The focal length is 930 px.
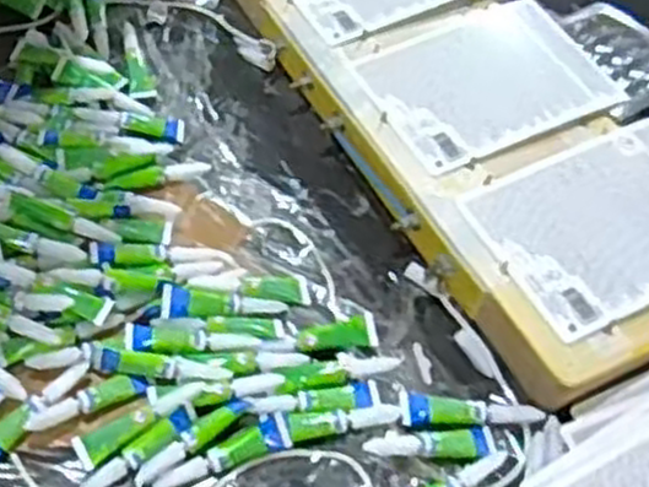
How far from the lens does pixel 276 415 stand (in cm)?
56.5

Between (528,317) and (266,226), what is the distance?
0.17 metres

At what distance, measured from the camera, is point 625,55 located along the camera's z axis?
0.80 meters

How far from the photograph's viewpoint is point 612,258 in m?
0.63

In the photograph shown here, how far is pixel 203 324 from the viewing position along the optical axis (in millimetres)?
580

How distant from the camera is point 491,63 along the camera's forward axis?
2.318 ft

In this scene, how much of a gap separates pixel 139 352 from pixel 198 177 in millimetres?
146

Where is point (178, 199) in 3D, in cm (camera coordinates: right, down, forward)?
(-10.3, -3.1, 63.5)

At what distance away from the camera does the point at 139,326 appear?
572 mm

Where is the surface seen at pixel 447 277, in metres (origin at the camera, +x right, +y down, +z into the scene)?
(0.074, 0.020, 0.635)

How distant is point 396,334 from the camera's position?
619 millimetres

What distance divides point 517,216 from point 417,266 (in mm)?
71

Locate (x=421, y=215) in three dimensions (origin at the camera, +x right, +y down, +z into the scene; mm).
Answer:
(59, -20, 635)

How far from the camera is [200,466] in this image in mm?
540

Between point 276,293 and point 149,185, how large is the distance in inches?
4.63

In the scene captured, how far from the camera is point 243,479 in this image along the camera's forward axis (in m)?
0.55
